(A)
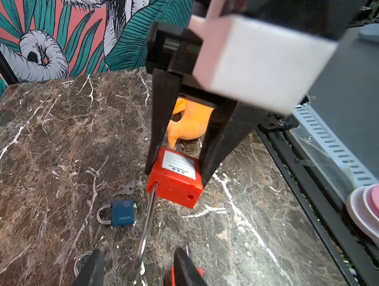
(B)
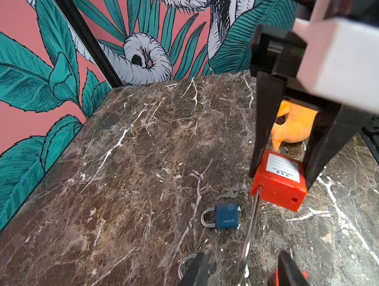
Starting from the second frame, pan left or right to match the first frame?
right
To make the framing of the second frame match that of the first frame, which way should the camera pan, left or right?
right
